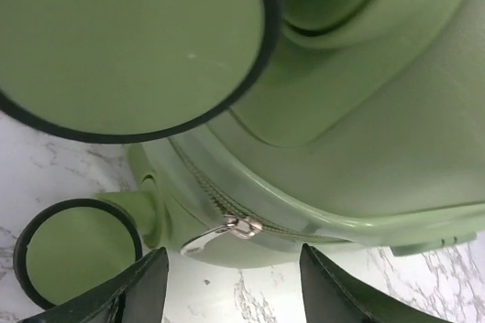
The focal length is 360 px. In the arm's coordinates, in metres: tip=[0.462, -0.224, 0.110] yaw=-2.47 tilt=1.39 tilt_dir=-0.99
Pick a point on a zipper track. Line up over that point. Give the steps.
Zipper track: at (223, 202)
Where the gripper would land: (167, 305)
Gap right in the picture ~ -0.012 m (as if seen from straight overhead; perspective puts the point's pixel right of the landing spot)
Gap up in the picture ~ 0.014 m
Picture right, in the arm's axes = (cos(yaw), sin(yaw)) = (cos(-2.47), sin(-2.47)) = (-0.783, -0.622)
Picture up, in the arm's axes = (-sin(yaw), cos(yaw)) = (0.622, -0.783)
Move = gap right * picture right + gap up * picture up = -0.012 * (-0.783, -0.622) + 0.014 * (0.622, -0.783) = (0.018, -0.003) m
New position = tip + move = (0.462, -0.224) + (0.018, -0.003) = (0.480, -0.227) m
Length of the move = sqrt(0.018**2 + (-0.003)**2) = 0.018 m
Lined up already (within 0.02 m)? 0.018 < 0.02, so yes
